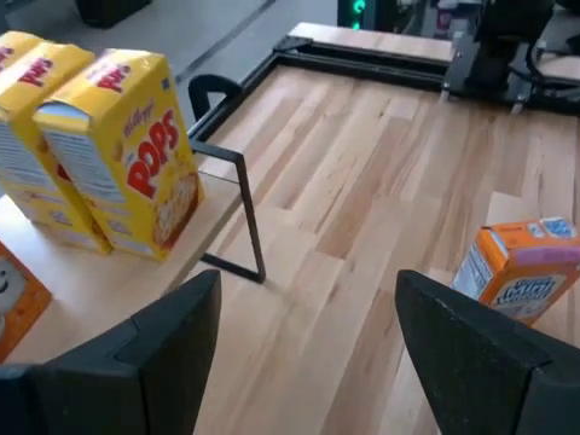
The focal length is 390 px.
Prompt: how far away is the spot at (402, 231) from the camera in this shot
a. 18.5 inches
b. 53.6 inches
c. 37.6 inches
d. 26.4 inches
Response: a.

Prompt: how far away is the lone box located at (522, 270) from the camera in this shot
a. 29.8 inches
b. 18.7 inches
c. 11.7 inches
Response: c.

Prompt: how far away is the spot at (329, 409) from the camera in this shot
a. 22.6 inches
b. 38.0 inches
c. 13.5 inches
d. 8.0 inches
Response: c.

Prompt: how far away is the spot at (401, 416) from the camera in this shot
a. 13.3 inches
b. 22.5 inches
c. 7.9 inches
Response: a.

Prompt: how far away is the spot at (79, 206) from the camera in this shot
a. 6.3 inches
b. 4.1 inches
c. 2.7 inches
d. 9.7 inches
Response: d.

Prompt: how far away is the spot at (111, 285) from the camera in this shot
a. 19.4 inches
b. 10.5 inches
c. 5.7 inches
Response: b.

